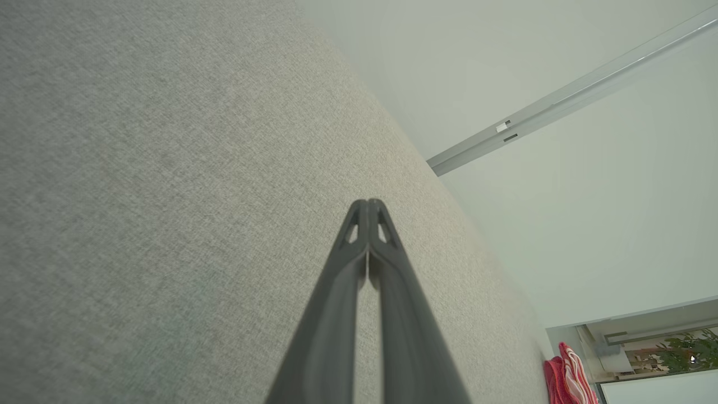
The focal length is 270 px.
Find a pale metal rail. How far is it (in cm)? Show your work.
Position in the image: (561, 107)
Edge pixels: (571, 82), (585, 107)
Apparent span = sqrt((585 - 571)**2 + (107 - 82)**2) = 29 px
True span ~ 6.9 cm
Depth = focal length * true span / apparent span = 270 * 6.9 / 29 = 64.2 cm
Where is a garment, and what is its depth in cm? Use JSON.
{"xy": [566, 376], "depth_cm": 44.6}
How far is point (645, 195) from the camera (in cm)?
74.6
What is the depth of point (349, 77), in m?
0.361
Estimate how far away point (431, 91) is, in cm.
68.2
